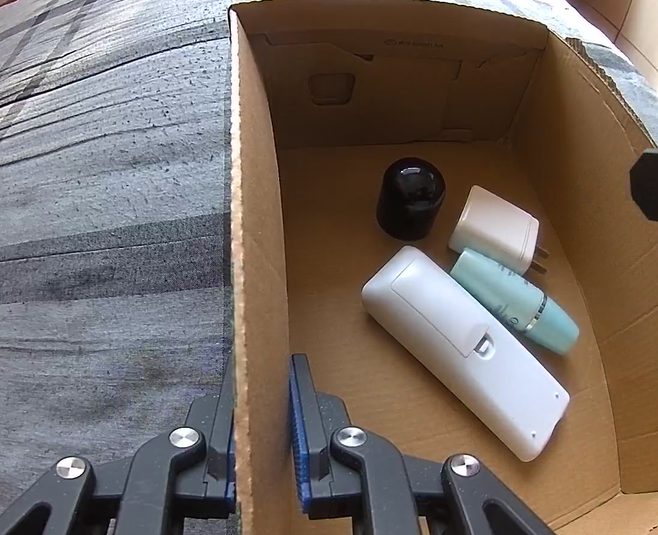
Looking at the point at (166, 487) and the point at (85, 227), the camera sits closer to the point at (166, 487).
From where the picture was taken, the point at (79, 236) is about 21.7 centimetres away.
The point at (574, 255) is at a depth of 22.1 centimetres.
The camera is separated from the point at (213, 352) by 18.5 centimetres.
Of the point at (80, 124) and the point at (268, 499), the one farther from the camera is the point at (80, 124).
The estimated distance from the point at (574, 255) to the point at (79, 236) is 35.0 centimetres.
